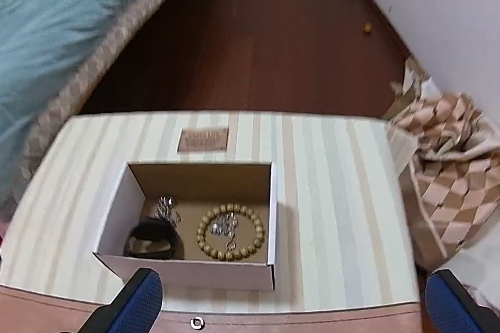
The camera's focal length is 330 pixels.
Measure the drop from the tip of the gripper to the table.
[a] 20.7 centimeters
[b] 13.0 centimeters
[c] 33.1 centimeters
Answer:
a
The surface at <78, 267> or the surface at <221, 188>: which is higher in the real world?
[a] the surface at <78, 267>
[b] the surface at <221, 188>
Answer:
b
